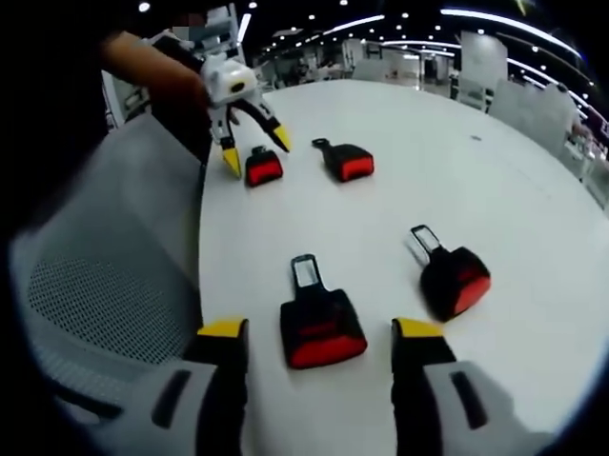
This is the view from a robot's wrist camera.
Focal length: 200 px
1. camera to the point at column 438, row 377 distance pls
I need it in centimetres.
The point at column 438, row 377 sits about 4.5 cm away.
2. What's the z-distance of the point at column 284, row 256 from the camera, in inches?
Maybe 7.2 in.
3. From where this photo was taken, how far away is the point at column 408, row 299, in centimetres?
Roughly 13.2 cm from the viewpoint.
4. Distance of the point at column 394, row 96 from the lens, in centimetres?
Its depth is about 66.4 cm.
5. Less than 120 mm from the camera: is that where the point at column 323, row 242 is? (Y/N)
N
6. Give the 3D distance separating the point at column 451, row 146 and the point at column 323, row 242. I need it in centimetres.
Around 34.8 cm.
